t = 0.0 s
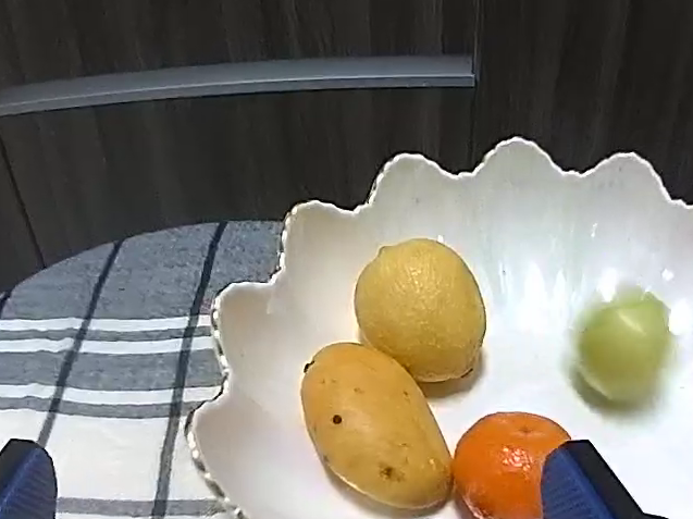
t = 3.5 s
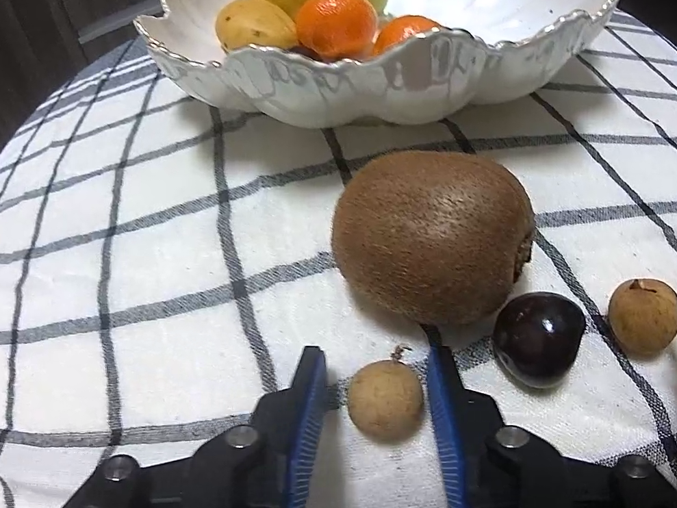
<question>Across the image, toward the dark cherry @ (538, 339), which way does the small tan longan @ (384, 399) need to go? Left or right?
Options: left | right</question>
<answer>right</answer>
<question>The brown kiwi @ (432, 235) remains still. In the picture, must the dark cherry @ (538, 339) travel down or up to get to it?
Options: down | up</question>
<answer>up</answer>
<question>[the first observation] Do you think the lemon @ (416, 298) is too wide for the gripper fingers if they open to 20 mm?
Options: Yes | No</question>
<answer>Yes</answer>
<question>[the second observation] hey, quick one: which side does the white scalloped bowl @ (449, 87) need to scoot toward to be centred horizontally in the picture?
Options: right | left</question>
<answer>left</answer>
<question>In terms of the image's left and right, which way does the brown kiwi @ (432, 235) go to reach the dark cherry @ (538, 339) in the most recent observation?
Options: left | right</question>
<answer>right</answer>
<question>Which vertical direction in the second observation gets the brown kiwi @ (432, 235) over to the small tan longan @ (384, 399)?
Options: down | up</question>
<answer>down</answer>
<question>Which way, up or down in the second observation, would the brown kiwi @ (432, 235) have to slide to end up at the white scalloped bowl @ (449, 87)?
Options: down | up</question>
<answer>up</answer>
